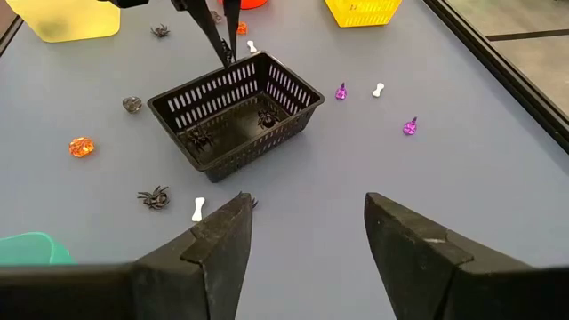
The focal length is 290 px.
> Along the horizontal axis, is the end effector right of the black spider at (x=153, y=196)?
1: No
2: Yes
2
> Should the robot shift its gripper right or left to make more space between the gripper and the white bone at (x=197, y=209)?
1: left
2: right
2
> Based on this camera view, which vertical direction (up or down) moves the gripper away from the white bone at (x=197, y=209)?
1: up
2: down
1
